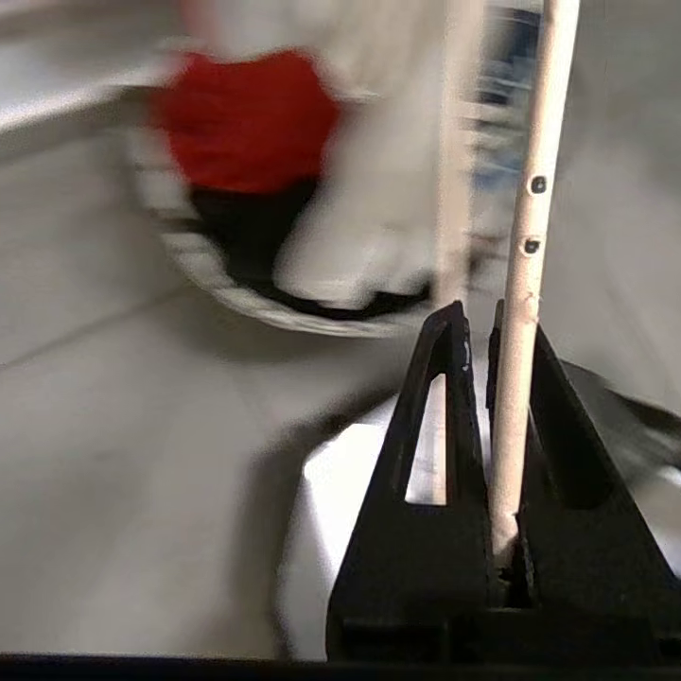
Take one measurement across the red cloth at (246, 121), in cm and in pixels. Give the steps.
Actual size ≈ 11.1 cm
Edge pixels: (244, 62), (249, 192)
Size in the image = √((249 - 244)² + (192 - 62)²) = 130 px
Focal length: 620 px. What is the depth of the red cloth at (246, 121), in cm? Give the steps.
Depth = focal length · actual size / size in the image = 620 · 11.1 / 130 = 52.9 cm
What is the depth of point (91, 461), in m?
0.752
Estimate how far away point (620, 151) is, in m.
1.067
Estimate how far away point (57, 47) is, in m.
0.649
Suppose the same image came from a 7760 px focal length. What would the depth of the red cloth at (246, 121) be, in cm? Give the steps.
Depth = focal length · actual size / size in the image = 7760 · 11.1 / 130 = 662.6 cm
